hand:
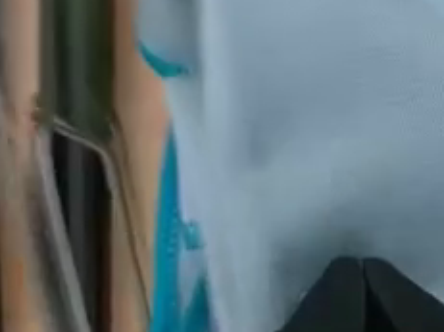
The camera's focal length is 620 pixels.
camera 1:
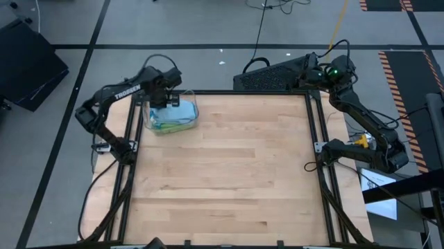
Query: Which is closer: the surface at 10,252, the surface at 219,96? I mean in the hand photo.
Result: the surface at 219,96
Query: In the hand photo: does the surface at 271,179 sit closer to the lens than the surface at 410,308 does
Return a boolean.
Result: false
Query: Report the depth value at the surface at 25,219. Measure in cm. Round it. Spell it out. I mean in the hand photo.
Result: twenty-eight centimetres
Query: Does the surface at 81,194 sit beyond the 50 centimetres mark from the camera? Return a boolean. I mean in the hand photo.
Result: false
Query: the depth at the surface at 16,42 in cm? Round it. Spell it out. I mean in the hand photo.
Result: twenty-seven centimetres
